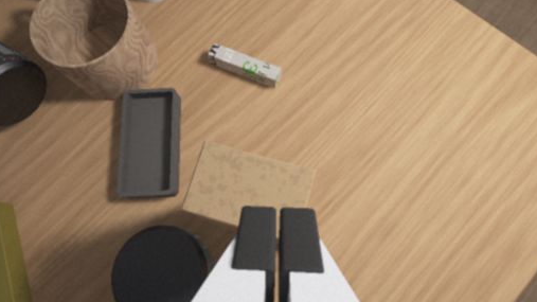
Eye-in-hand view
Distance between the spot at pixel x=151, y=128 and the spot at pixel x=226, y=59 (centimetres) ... 11
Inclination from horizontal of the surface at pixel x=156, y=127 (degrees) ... 0
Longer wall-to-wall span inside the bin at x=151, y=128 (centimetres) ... 10
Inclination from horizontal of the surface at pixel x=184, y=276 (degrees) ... 0
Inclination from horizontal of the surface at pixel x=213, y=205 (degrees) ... 0
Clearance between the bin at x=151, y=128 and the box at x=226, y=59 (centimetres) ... 5
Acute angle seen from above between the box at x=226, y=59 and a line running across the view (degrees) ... 24
